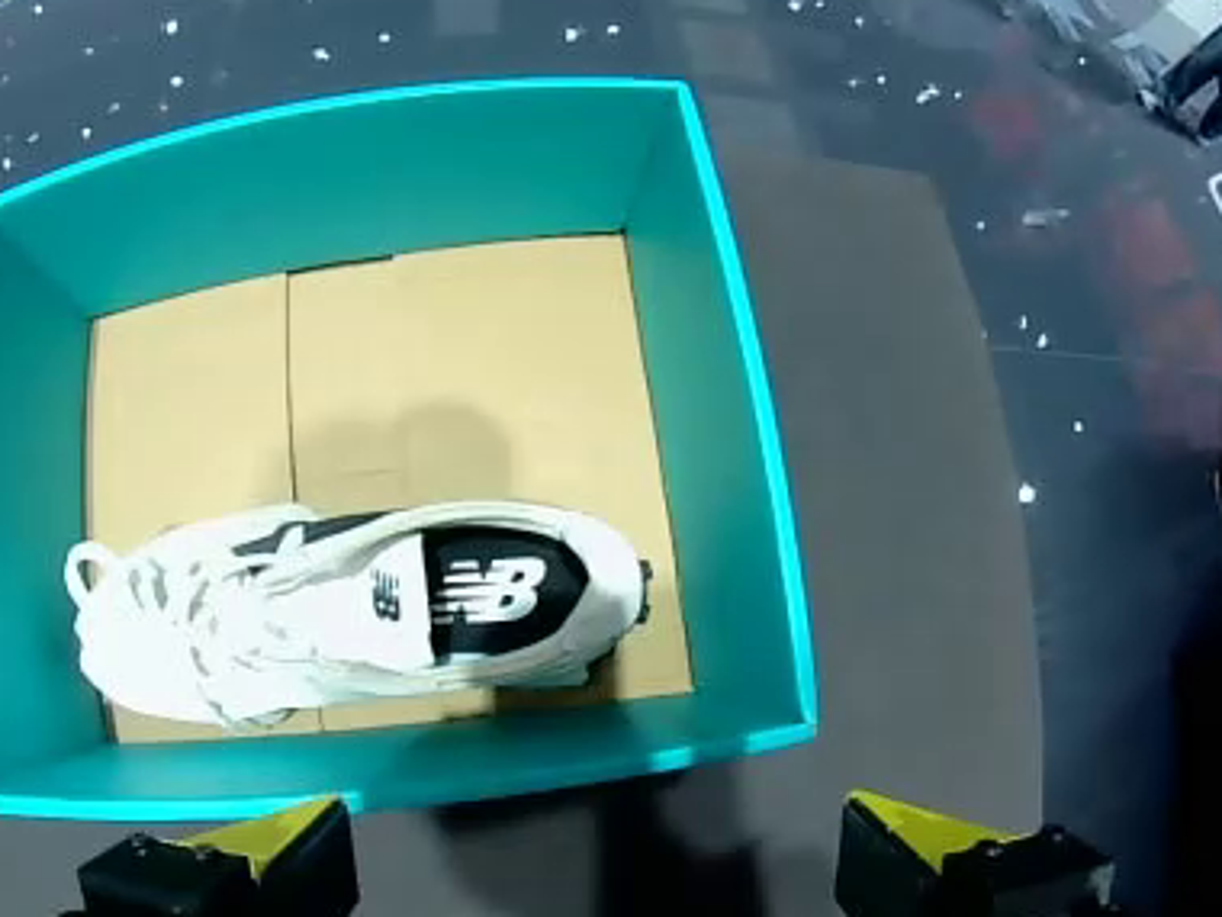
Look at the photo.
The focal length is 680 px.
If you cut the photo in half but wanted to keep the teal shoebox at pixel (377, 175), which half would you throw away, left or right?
right

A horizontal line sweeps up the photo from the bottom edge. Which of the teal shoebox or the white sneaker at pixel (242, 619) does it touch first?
the white sneaker

